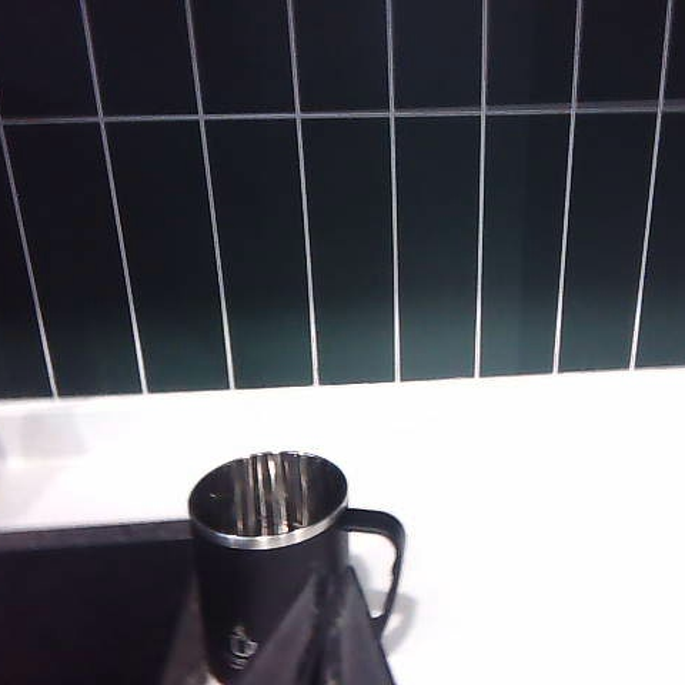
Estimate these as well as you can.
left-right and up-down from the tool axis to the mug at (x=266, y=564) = 0.059 meters to the left and 0.175 meters down
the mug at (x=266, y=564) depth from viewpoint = 0.315 meters
